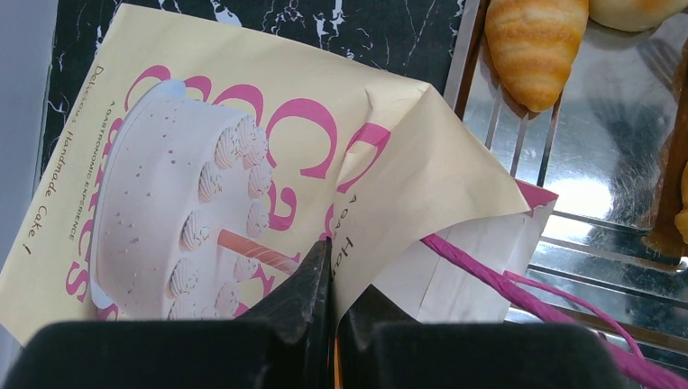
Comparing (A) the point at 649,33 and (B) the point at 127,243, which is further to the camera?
(A) the point at 649,33

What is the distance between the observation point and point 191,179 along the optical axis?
160 millimetres

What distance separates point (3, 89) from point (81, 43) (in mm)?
83

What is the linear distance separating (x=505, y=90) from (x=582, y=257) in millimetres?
139

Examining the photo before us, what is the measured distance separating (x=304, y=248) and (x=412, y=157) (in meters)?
0.057

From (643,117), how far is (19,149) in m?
0.539

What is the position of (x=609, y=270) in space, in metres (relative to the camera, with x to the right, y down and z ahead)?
(0.192, 0.055, 0.282)

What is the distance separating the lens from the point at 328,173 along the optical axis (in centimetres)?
14.8

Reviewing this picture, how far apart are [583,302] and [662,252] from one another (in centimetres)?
6.7

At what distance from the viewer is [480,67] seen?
1.024 feet

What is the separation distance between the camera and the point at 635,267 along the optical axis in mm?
280

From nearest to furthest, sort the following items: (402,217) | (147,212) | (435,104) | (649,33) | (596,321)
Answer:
(402,217)
(435,104)
(147,212)
(596,321)
(649,33)

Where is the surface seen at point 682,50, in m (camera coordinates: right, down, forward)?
(0.254, -0.108, 0.296)

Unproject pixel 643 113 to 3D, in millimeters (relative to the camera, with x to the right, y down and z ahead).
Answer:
(225, -61, 294)

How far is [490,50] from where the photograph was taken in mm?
303

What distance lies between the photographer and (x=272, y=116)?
0.162 m

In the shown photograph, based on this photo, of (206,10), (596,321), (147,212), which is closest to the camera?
(147,212)

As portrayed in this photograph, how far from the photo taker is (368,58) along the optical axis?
328mm

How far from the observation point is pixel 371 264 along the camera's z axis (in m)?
0.100

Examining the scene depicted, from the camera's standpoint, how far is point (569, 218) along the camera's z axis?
0.290 meters

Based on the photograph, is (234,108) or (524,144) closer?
(234,108)

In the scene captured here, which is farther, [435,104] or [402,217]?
[435,104]

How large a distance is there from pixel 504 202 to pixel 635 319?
0.804 ft
